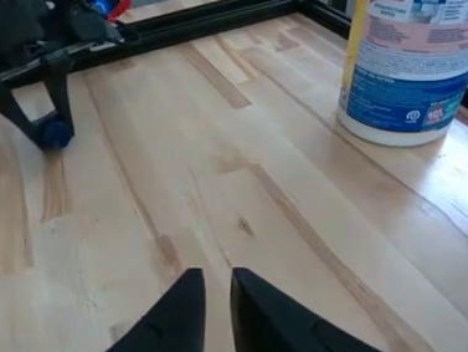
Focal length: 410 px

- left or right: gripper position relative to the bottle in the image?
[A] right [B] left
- B
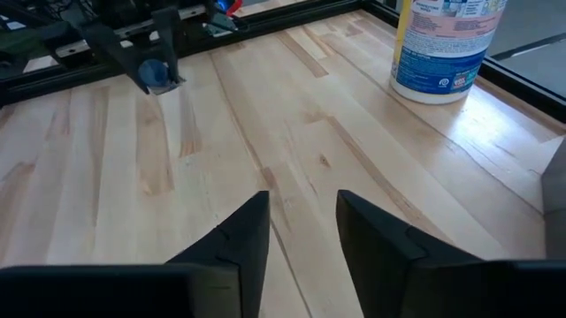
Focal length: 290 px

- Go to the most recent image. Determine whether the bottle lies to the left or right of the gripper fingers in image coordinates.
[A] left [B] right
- B
